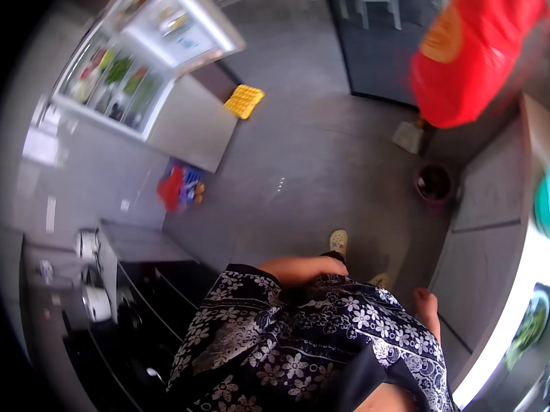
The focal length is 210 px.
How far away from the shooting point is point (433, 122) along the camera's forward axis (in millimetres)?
466

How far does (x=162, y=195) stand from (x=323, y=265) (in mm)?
1857

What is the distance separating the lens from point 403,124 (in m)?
1.18

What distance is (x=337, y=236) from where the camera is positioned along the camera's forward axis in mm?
1179

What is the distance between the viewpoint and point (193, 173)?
5.942 feet

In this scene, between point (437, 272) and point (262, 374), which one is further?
point (437, 272)

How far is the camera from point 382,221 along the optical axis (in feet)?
4.96

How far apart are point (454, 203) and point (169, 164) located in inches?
91.23

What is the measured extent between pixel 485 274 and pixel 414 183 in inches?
27.50

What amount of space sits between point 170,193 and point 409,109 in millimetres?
2121

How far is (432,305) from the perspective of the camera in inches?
15.05

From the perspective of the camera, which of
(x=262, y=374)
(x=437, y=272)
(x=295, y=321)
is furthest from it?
(x=437, y=272)

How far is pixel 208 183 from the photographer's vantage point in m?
1.87

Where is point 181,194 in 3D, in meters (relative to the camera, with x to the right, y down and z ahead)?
(-0.823, -0.094, 1.729)

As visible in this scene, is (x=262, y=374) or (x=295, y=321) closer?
(x=262, y=374)

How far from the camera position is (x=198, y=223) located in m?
1.79

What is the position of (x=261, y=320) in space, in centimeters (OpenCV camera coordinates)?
(-1.8, 11.2, 18.7)

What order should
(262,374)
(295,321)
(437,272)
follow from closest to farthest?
(262,374) < (295,321) < (437,272)

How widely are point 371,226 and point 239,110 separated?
59.22 inches

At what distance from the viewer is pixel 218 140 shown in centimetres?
177.9

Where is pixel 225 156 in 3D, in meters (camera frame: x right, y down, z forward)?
(-0.433, -0.420, 1.764)

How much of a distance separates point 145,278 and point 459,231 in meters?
1.70
